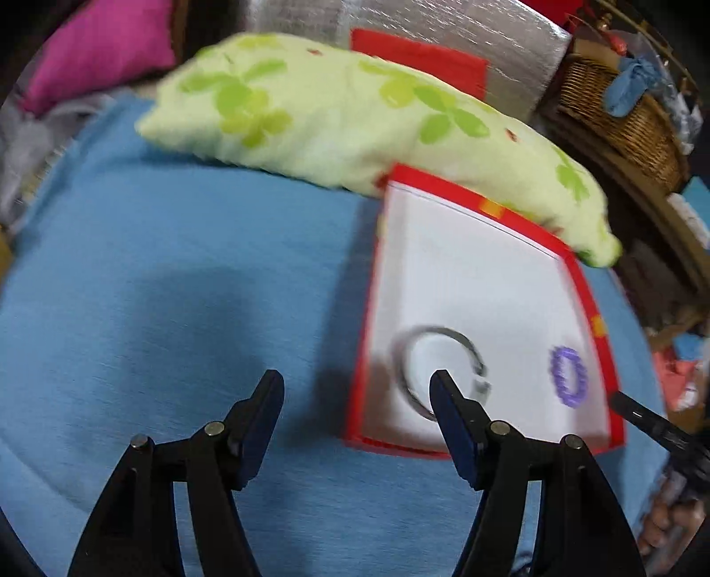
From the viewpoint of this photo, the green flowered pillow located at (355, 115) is 0.21 metres away.
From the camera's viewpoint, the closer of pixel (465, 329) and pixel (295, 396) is pixel (295, 396).
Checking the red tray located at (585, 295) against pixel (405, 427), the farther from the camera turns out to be the red tray located at (585, 295).
